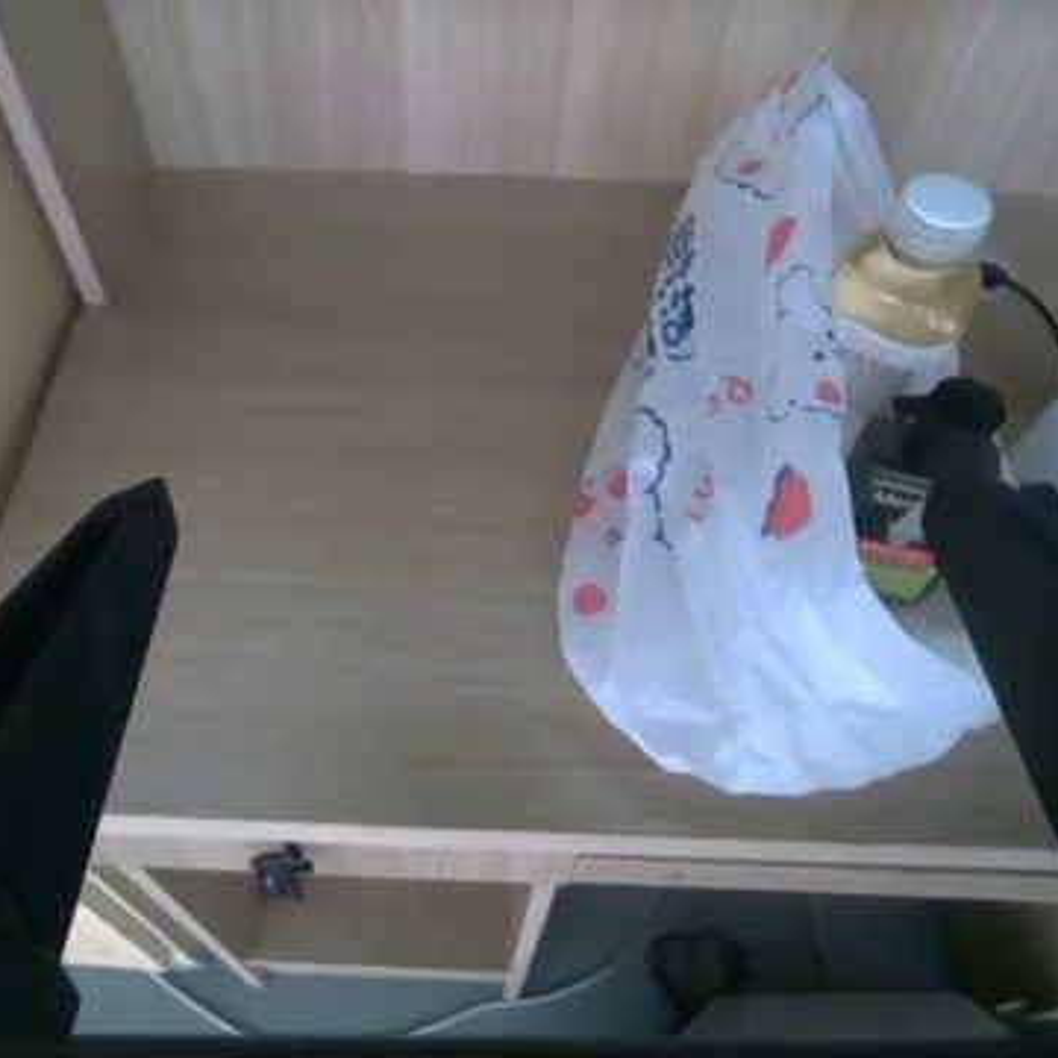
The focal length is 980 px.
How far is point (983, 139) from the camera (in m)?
0.648
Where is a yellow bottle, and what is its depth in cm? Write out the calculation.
Pixel: (909, 292)
Edge pixels: (888, 410), (923, 174)
Size in the image = √((923 − 888)² + (410 − 174)²) = 239 px
Physical size ≈ 10.3 cm
Distance = focal length × physical size / size in the image = 980 × 10.3 / 239 = 42.2 cm
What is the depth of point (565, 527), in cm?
52.5
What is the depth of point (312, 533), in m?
0.521
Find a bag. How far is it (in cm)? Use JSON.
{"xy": [745, 659], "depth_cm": 39.1}
